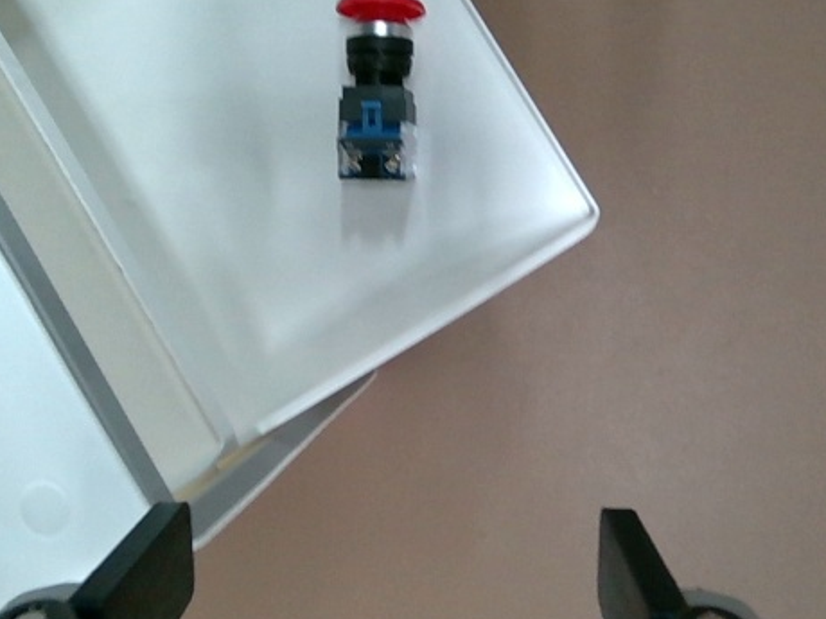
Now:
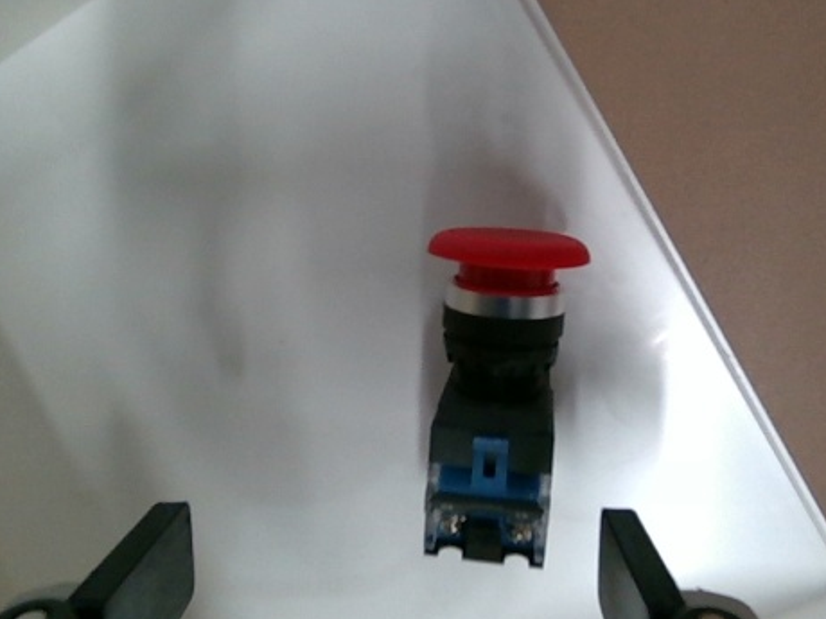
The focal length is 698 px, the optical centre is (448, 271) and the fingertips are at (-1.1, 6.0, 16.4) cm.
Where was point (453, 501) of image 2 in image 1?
[353, 142]
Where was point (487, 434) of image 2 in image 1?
[368, 99]
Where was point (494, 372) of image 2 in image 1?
[372, 67]
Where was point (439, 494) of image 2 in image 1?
[345, 138]
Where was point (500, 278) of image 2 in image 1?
[374, 16]
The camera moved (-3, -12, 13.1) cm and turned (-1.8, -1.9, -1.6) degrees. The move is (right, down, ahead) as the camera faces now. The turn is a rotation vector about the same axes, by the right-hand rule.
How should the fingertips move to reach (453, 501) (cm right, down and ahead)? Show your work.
Same point in image 1: (353, 142)
Lens distortion: small
With the camera's turn undone = (353, 142) rotated by (1.8, 1.9, 1.6) degrees = (380, 117)
Disparity in y = 117 - 501 = -384 px
Pixels from centre = 117 - 271 = -154 px
Depth = (focal length * move down - pixels from centre * move ahead) / disparity = (698 * (-12) - (-154) * 13.1) / (-384) = (-8376 - (-2017.4)) / (-384) = -6358.6 / (-384) = 16.6 cm
Right of the camera = (x - centre x) * depth / focal length = (453 - 448) * 16.6 / 698 = 0.1 cm
Down from the camera = (y - centre y) * depth / focal length = (501 - 271) * 16.6 / 698 = 5.5 cm
Offset = (right, down, depth) - fingertips = (0.1, 5.5, 16.6) - (-1.1, 6.0, 16.4) = (1.2, -0.5, 0.2) cm
Between the fingers? yes
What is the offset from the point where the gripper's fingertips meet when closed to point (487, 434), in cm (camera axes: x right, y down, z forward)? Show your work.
Same point in image 1: (368, 99)
Lens distortion: small
With the camera's turn undone = (368, 99) rotated by (1.8, 1.9, 1.6) degrees = (396, 74)
Disparity in y = 74 - 434 = -360 px
Pixels from centre = 74 - 271 = -197 px
Depth = (focal length * move down - pixels from centre * move ahead) / disparity = (698 * (-12) - (-197) * 13.1) / (-360) = (-8376 - (-2580.7)) / (-360) = -5795.3 / (-360) = 16.1 cm
Right of the camera = (x - centre x) * depth / focal length = (487 - 448) * 16.1 / 698 = 0.9 cm
Down from the camera = (y - centre y) * depth / focal length = (434 - 271) * 16.1 / 698 = 3.8 cm
Offset = (right, down, depth) - fingertips = (0.9, 3.8, 16.1) - (-1.1, 6.0, 16.4) = (2.0, -2.2, -0.3) cm
Between the fingers? no
